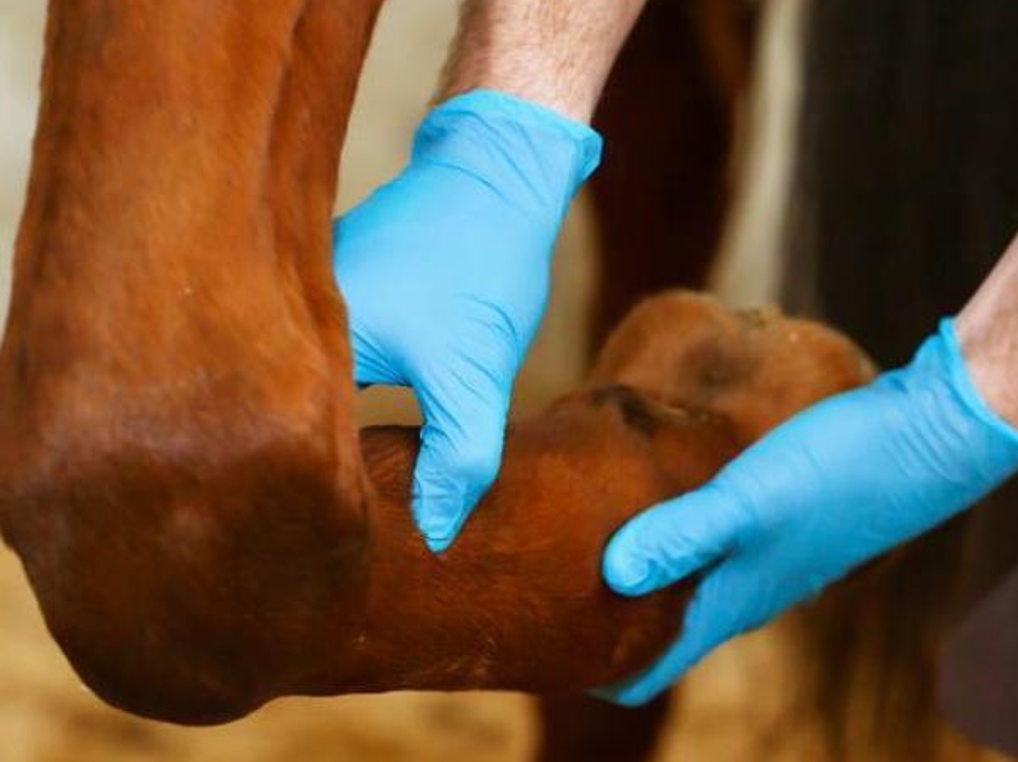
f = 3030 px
To grasp the blue latex glove located at [459, 280], the gripper must open about 0.09 m.
The blue latex glove located at [459, 280] lies at roughly 1.23 m from the camera.
